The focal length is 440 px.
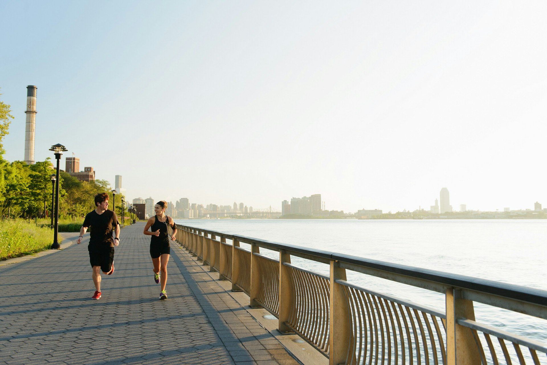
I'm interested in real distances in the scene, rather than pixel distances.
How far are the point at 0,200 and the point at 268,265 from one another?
41117mm

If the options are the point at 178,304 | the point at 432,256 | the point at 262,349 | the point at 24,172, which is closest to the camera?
the point at 262,349

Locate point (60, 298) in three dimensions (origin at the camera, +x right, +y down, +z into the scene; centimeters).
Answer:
(-398, 216, 829)

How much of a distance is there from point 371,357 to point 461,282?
1.52m

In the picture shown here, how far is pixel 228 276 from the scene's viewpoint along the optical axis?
10148 mm

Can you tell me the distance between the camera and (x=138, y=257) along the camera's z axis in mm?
17656

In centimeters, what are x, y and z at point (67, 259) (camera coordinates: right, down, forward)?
(-766, 285, 1650)

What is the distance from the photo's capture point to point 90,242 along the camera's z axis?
8094mm

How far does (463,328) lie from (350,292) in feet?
5.05

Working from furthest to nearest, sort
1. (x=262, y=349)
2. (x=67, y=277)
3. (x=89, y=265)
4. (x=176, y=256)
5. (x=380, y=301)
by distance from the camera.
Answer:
(x=176, y=256), (x=89, y=265), (x=67, y=277), (x=262, y=349), (x=380, y=301)

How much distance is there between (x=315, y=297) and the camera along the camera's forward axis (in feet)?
15.9

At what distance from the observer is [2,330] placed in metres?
5.82

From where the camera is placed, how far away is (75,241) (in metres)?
28.0

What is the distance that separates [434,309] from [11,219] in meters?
23.6

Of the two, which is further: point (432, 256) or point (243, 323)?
point (432, 256)

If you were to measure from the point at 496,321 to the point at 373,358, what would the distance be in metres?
8.66

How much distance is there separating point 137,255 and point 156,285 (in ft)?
29.9

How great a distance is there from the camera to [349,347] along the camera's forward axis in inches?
161

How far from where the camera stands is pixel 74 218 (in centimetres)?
5575

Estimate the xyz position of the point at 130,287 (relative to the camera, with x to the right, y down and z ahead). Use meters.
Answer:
(-3.13, 2.31, 9.73)

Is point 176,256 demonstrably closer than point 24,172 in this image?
Yes

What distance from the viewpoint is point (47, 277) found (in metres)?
11.2

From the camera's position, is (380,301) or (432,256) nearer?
(380,301)
